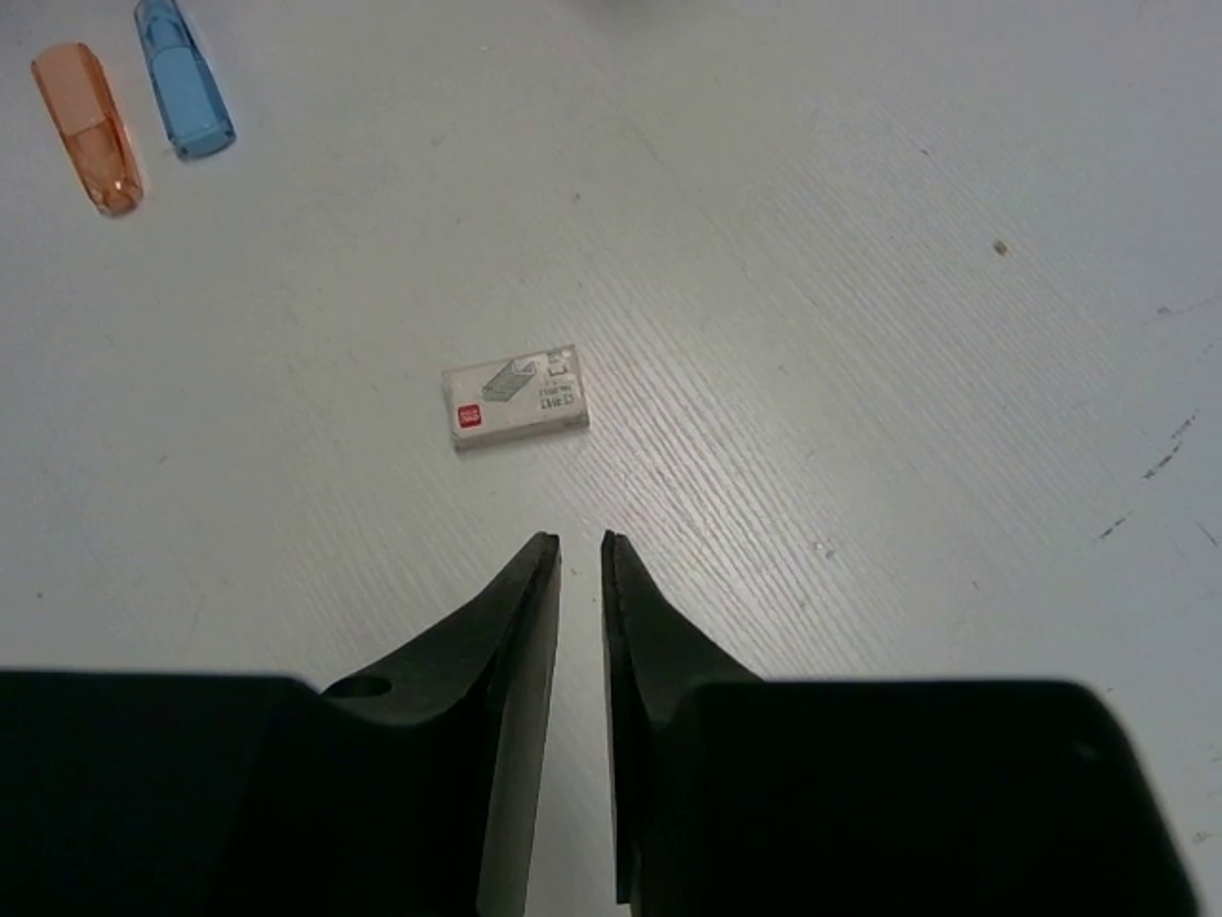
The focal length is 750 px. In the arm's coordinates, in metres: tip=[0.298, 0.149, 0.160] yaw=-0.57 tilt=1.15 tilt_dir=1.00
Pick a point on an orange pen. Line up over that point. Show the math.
Orange pen: at (69, 77)
Spot straight below the gripper: (592, 610)
Error right in the image ≈ -0.239 m
Error up in the image ≈ 0.232 m
Image right, in the arm's axes = (cos(yaw), sin(yaw)) = (cos(-0.57), sin(-0.57)) = (0.842, -0.540)
Image up, in the arm's axes = (-sin(yaw), cos(yaw)) = (0.540, 0.842)
Move = error right × image right + error up × image up = -0.239 × (0.842, -0.540) + 0.232 × (0.540, 0.842) = (-0.076, 0.324) m
New position = tip + move = (0.298, 0.149) + (-0.076, 0.324) = (0.222, 0.473) m
Distance to move = √((-0.076)² + 0.324²) = 0.333 m
Lined up before moving (within 0.02 m)? 0.333 ≥ 0.02, so no
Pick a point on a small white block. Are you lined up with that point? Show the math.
Small white block: at (531, 392)
Spot straight below the gripper: (592, 610)
Error right in the image ≈ -0.025 m
Error up in the image ≈ 0.083 m
Image right, in the arm's axes = (cos(yaw), sin(yaw)) = (cos(-0.57), sin(-0.57)) = (0.842, -0.540)
Image up, in the arm's axes = (-sin(yaw), cos(yaw)) = (0.540, 0.842)
Move = error right × image right + error up × image up = -0.025 × (0.842, -0.540) + 0.083 × (0.540, 0.842) = (0.024, 0.083) m
New position = tip + move = (0.298, 0.149) + (0.024, 0.083) = (0.322, 0.232) m
Distance to move = √(0.024² + 0.083²) = 0.086 m
Lined up (within 0.02 m)? 0.086 ≥ 0.02, so no
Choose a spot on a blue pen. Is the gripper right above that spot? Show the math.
Blue pen: at (201, 132)
Spot straight below the gripper: (592, 610)
Error right in the image ≈ -0.176 m
Error up in the image ≈ 0.203 m
Image right, in the arm's axes = (cos(yaw), sin(yaw)) = (cos(-0.57), sin(-0.57)) = (0.842, -0.540)
Image up, in the arm's axes = (-sin(yaw), cos(yaw)) = (0.540, 0.842)
Move = error right × image right + error up × image up = -0.176 × (0.842, -0.540) + 0.203 × (0.540, 0.842) = (-0.039, 0.266) m
New position = tip + move = (0.298, 0.149) + (-0.039, 0.266) = (0.259, 0.415) m
Distance to move = √((-0.039)² + 0.266²) = 0.269 m
Lined up (within 0.02 m)? 0.269 ≥ 0.02, so no
